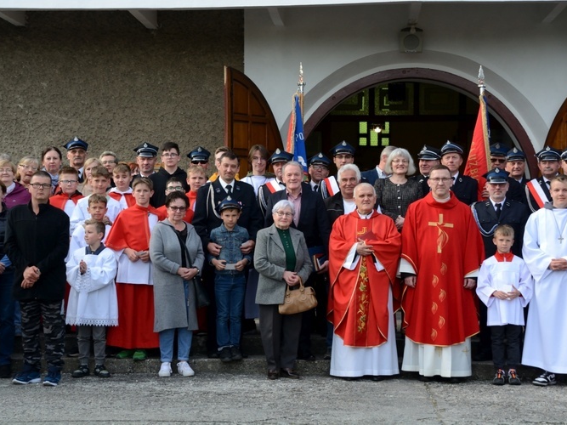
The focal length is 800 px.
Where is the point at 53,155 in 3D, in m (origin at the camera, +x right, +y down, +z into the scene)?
(-2.50, -0.62, 8.79)

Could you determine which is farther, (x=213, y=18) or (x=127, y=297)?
(x=213, y=18)

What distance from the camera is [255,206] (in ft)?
26.7

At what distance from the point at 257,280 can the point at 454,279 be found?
6.39 ft

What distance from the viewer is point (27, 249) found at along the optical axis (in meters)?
7.12

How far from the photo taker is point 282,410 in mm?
6333

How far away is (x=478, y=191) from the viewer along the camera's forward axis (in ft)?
28.2

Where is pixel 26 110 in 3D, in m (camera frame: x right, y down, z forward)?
(-3.82, -1.51, 12.01)

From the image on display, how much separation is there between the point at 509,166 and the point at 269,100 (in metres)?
4.32

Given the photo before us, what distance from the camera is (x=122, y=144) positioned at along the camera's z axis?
11949 mm

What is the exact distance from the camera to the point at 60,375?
7487 mm

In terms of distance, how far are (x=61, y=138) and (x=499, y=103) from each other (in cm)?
653

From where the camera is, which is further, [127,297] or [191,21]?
[191,21]

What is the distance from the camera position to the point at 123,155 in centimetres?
1199

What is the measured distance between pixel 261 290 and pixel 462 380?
205cm

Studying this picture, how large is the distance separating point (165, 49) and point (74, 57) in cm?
136

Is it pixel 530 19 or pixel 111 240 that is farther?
pixel 530 19

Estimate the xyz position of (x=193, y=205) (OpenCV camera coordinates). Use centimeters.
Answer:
(-94, -8, 837)

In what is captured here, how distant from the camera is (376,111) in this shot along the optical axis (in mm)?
16740

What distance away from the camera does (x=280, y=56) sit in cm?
1189

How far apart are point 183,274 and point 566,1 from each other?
6444mm
